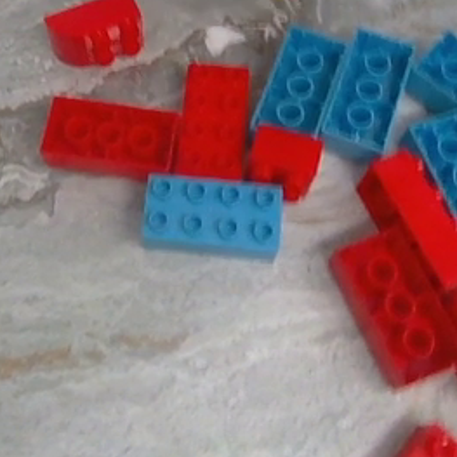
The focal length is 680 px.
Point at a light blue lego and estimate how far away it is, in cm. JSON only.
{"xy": [452, 77], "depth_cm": 34.5}
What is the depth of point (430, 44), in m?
0.37
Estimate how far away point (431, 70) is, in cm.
34.7
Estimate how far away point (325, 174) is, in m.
0.34
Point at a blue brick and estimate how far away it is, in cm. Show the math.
Position in the image: (193, 214)
Edges: (144, 209), (282, 223)
Size in the image = sqrt((282 - 144)^2 + (223 - 209)^2) = 139 px
Physical size: about 6.4 cm
Depth = focal length * physical size / size in the image = 680 * 6.4 / 139 = 31.3 cm
